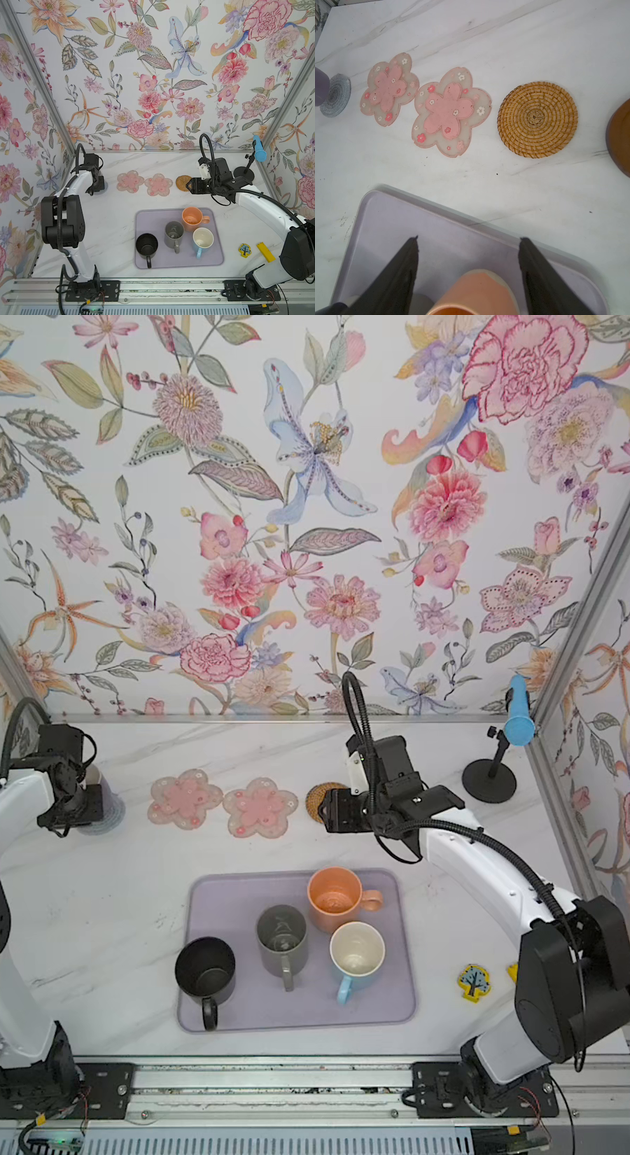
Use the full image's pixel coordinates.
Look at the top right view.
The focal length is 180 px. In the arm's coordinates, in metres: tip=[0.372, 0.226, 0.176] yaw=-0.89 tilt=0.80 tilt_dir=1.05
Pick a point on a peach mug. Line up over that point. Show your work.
Peach mug: pixel (478, 291)
Spot straight below the gripper: (509, 222)
Gap right in the picture ≈ -0.026 m
Gap up in the picture ≈ -0.056 m
Picture right, in the arm's axes = (cos(yaw), sin(yaw)) = (cos(-0.89), sin(-0.89)) = (0.629, -0.777)
Picture up, in the arm's axes = (-sin(yaw), cos(yaw)) = (0.777, 0.629)
Move = gap right * picture right + gap up * picture up = -0.026 * (0.629, -0.777) + (-0.056) * (0.777, 0.629) = (-0.060, -0.015) m
New position = tip + move = (0.372, 0.226) + (-0.060, -0.015) = (0.312, 0.211) m
Distance to move = sqrt((-0.060)^2 + (-0.015)^2) = 0.062 m
Lined up before the move (within 0.02 m)? 0.062 >= 0.02, so no
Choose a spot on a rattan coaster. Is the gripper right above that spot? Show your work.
Rattan coaster: pixel (537, 119)
Spot straight below the gripper: (509, 222)
Gap right in the picture ≈ 0.047 m
Gap up in the picture ≈ 0.132 m
Picture right, in the arm's axes = (cos(yaw), sin(yaw)) = (cos(-0.89), sin(-0.89)) = (0.629, -0.777)
Picture up, in the arm's axes = (-sin(yaw), cos(yaw)) = (0.777, 0.629)
Move = gap right * picture right + gap up * picture up = 0.047 * (0.629, -0.777) + 0.132 * (0.777, 0.629) = (0.132, 0.047) m
New position = tip + move = (0.372, 0.226) + (0.132, 0.047) = (0.504, 0.273) m
Distance to move = sqrt(0.132^2 + 0.047^2) = 0.140 m
Lined up (within 0.02 m)? 0.140 >= 0.02, so no
